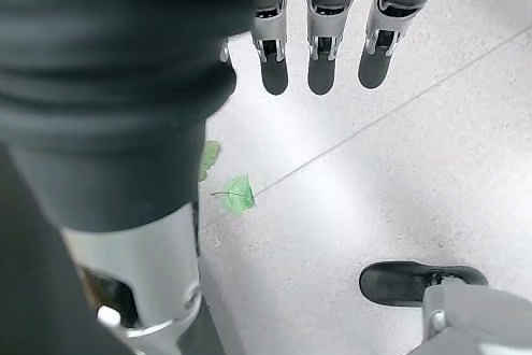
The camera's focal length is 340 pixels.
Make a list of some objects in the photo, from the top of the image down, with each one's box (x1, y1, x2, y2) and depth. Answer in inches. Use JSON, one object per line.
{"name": "green leaf", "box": [199, 140, 220, 182], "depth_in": 27.7}
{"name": "green leaf", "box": [213, 174, 256, 215], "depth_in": 26.4}

